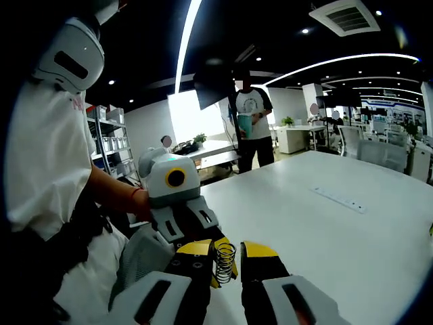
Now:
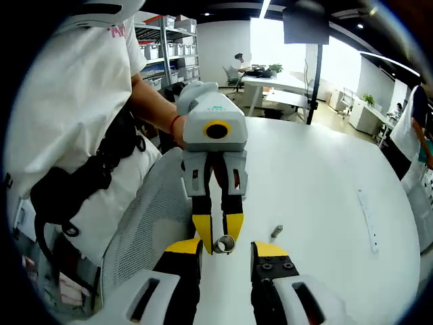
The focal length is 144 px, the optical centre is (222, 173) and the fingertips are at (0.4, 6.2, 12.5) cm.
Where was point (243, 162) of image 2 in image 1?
[205, 203]
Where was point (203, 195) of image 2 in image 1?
[183, 237]
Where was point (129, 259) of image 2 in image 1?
out of view
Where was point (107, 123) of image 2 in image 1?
[75, 194]
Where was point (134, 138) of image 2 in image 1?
[100, 218]
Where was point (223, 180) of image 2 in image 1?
[194, 223]
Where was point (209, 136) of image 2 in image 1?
[171, 185]
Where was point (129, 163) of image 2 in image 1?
[102, 242]
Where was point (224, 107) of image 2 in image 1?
[175, 157]
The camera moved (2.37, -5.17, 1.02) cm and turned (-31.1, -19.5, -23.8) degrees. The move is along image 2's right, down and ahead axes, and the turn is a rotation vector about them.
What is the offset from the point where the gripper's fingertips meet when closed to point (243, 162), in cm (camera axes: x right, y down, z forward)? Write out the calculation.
In image 1: (205, 203)
Lens distortion: small
With the camera's turn undone = (205, 203) rotated by (31.1, 19.5, 23.8) degrees = (261, 125)
Shift in y = 125 − 162 = -37 px
Pixels from centre = 125 − 173 = -48 px
Depth = (focal length × move down − pixels from centre × move ahead) / shift = (144 × (-5.17) − (-48) × 1.02) / (-37) = (-744.48 − (-48.96)) / (-37) = -695.52 / (-37) = 18.8 cm
Right of the camera = (x − centre x) × depth / focal length = (243 − 222) × 18.8 / 144 = 2.7 cm
Down from the camera = (y − centre y) × depth / focal length = (162 − 173) × 18.8 / 144 = -1.4 cm
From the fingertips = (right, down, depth) − fingertips = (2.7, -1.4, 18.8) − (0.4, 6.2, 12.5) = (2.3, -7.6, 6.3) cm
Would closing now pinch that exact spot? no
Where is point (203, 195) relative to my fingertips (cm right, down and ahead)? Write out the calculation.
In image 1: (183, 237)
Lens distortion: too large to triangulate
Depth ≈ 16.1 cm
Right of the camera = (x − centre x) × depth / focal length = (203 − 222) × 16.1 / 144 = -2.1 cm
Down from the camera = (y − centre y) × depth / focal length = (195 − 173) × 16.1 / 144 = 2.5 cm
From the fingertips = (right, down, depth) − fingertips = (-2.1, 2.5, 16.1) − (0.4, 6.2, 12.5) = (-2.5, -3.7, 3.6) cm
Would closing now pinch that exact spot? no
